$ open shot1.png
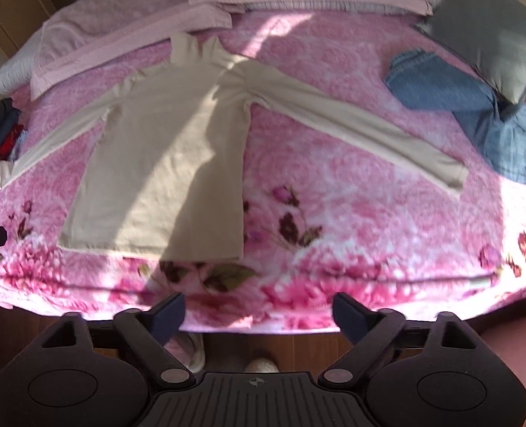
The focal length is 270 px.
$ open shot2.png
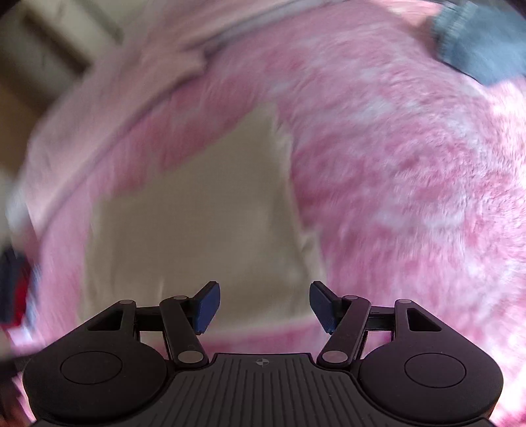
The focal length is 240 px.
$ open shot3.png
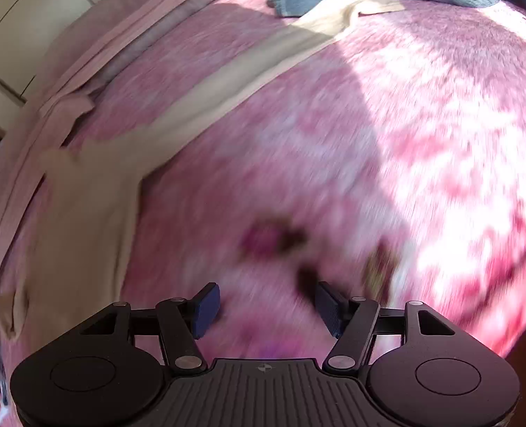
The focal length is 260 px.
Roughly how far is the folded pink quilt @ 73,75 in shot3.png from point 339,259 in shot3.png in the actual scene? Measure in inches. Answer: Around 26.9 inches.
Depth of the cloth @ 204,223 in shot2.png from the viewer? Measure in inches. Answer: Around 10.9 inches.
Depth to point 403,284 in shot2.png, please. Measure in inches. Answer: Around 6.8 inches.
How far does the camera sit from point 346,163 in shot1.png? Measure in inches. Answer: Around 18.7 inches.
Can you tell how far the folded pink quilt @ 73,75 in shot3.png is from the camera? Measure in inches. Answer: Around 17.2 inches.
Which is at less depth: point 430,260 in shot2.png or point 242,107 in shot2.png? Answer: Point 430,260 in shot2.png.
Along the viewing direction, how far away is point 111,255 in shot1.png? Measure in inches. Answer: Around 17.4 inches.
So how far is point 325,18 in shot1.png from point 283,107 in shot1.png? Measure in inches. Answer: Around 17.6 inches.
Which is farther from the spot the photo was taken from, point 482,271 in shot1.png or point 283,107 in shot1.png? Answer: Point 283,107 in shot1.png.
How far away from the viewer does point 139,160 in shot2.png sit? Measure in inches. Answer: Around 16.6 inches.
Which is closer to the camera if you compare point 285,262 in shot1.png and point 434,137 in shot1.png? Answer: Point 285,262 in shot1.png.
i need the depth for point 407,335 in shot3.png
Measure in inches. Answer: Around 2.5 inches.
